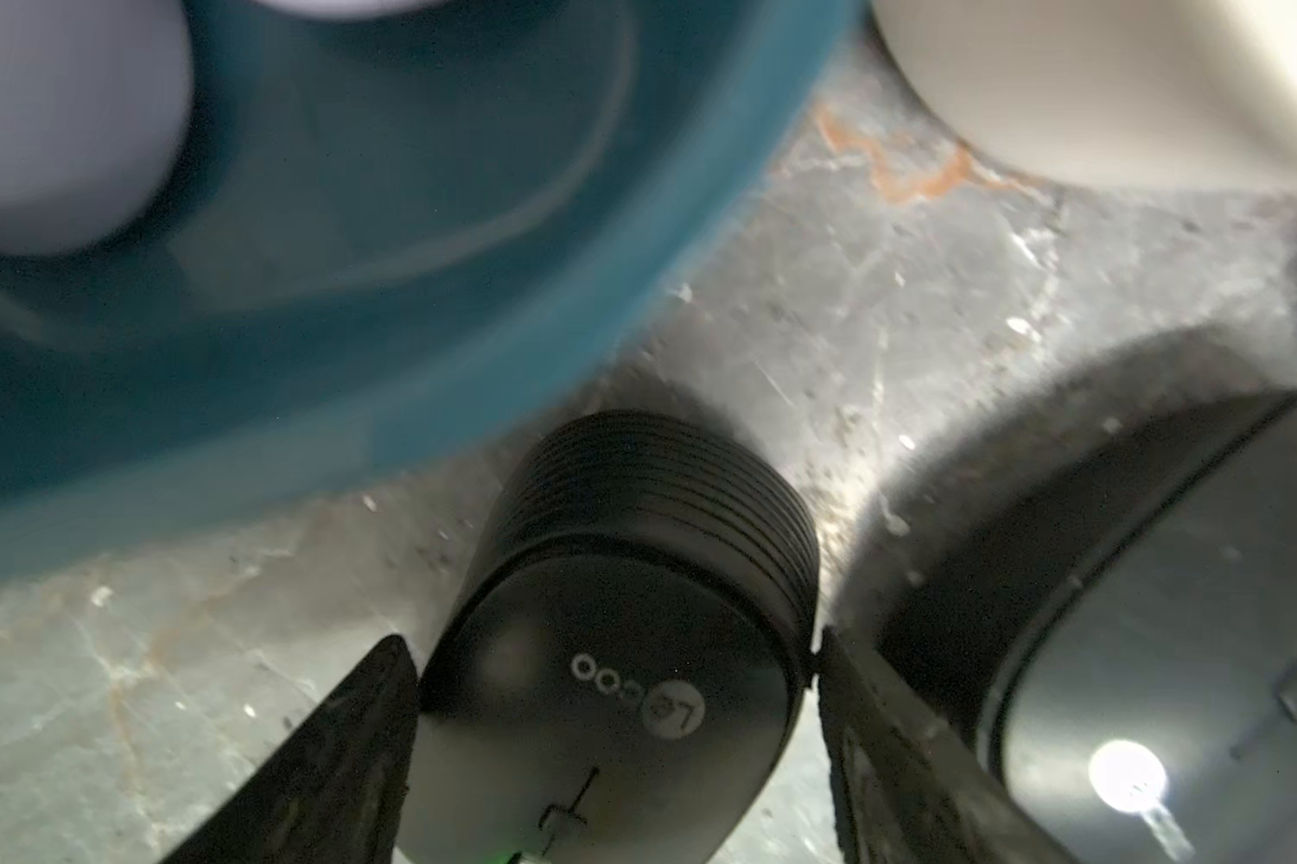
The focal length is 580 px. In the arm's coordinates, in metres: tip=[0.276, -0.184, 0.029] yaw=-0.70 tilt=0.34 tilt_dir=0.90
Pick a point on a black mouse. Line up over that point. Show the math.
Black mouse: at (619, 688)
Going straight down, the gripper lands at: (621, 678)
Error right in the image ≈ 0.000 m
Error up in the image ≈ 0.005 m
Image right, in the arm's axes = (cos(yaw), sin(yaw)) = (cos(-0.70), sin(-0.70)) = (0.765, -0.644)
Image up, in the arm's axes = (-sin(yaw), cos(yaw)) = (0.644, 0.765)
Move = error right · image right + error up · image up = 0.000 · (0.765, -0.644) + 0.005 · (0.644, 0.765) = (0.003, 0.004) m
Goal = tip + move = (0.276, -0.184) + (0.003, 0.004) = (0.279, -0.180) m
Length of the move = √(0.003² + 0.004²) = 0.005 m
Lined up before moving (within 0.02 m)? 0.005 < 0.02, so yes
